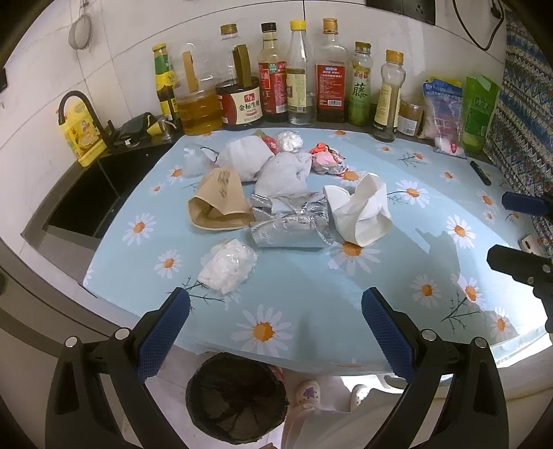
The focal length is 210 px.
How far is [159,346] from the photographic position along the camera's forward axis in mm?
71

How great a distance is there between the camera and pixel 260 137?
31.3 cm

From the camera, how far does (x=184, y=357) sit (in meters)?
0.875

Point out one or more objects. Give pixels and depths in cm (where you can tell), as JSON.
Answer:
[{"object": "brown paper bag", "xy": [218, 202], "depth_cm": 23.5}, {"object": "crumpled clear plastic wad", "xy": [228, 264]}, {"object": "white paper cup", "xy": [363, 211], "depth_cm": 19.9}, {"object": "black-lined bin", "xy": [237, 397], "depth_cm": 45.8}, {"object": "daisy-print tablecloth", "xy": [304, 297], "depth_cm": 20.2}, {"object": "red wrapper", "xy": [327, 159], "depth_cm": 28.9}]

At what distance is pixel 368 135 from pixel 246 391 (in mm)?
710

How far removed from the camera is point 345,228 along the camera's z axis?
218 millimetres

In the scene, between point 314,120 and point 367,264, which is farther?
point 314,120

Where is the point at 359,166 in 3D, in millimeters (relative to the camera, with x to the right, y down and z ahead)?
(136, -106, 327)

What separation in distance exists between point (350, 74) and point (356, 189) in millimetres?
309

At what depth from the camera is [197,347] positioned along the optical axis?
7.03 inches

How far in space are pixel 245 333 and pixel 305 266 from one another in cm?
9.4

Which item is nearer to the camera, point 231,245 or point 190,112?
point 231,245

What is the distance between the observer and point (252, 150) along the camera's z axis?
284 mm

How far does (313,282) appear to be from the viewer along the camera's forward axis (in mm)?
212

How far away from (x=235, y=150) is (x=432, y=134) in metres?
0.436

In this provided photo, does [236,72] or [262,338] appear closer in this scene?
[262,338]

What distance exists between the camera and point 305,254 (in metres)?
0.233

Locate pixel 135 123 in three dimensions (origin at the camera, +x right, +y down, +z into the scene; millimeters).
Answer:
(-454, -342, 506)
